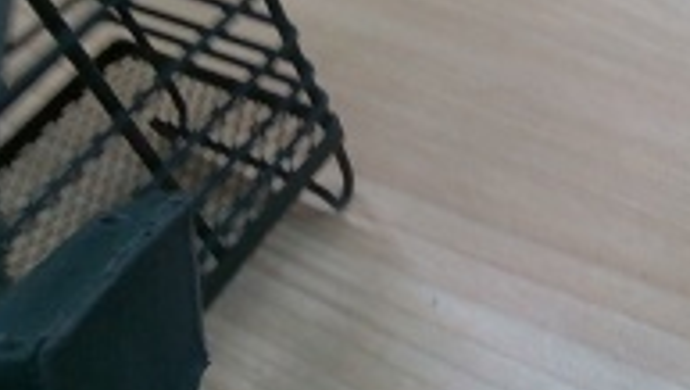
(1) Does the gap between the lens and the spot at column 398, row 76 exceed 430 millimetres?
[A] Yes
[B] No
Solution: [B] No
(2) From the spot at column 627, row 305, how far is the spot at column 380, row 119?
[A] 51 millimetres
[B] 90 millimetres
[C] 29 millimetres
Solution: [B] 90 millimetres
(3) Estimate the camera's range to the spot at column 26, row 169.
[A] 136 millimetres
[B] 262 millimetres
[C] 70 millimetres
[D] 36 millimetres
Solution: [B] 262 millimetres
